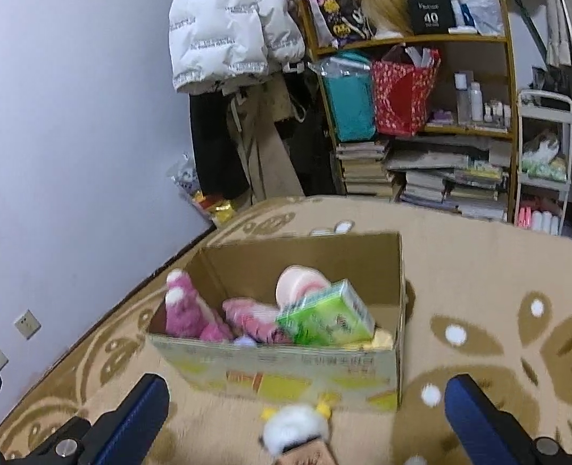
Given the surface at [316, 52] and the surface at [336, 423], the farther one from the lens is the surface at [316, 52].
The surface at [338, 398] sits 0.270 m from the camera.
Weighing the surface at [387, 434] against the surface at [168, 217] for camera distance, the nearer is the surface at [387, 434].
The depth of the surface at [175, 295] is 0.301 m.
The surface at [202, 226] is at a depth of 1.542 m.
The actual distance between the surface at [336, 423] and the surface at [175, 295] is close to 0.200 m.
